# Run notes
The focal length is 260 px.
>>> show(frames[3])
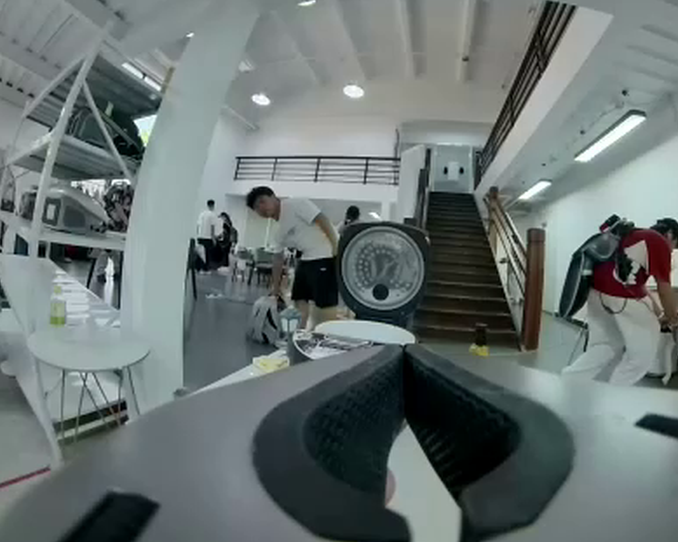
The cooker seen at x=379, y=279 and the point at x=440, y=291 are 276 cm apart.
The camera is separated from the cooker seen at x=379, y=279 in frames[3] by 73 cm.
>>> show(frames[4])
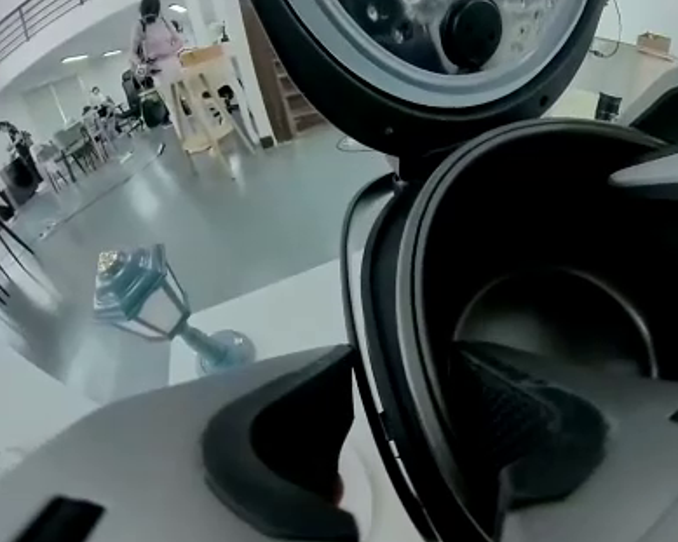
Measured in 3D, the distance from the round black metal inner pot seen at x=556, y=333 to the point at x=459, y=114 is 17 cm.
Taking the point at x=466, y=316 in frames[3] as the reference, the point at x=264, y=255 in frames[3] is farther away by 249 cm.
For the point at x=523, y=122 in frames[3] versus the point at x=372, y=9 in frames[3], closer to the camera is the point at x=523, y=122 in frames[3].
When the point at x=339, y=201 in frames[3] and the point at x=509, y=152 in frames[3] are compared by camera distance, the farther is the point at x=339, y=201 in frames[3].
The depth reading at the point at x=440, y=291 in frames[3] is 322 cm.
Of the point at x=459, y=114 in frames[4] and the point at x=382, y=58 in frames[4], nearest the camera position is the point at x=382, y=58 in frames[4].
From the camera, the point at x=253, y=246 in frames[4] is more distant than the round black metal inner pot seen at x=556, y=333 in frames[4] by 124 cm.
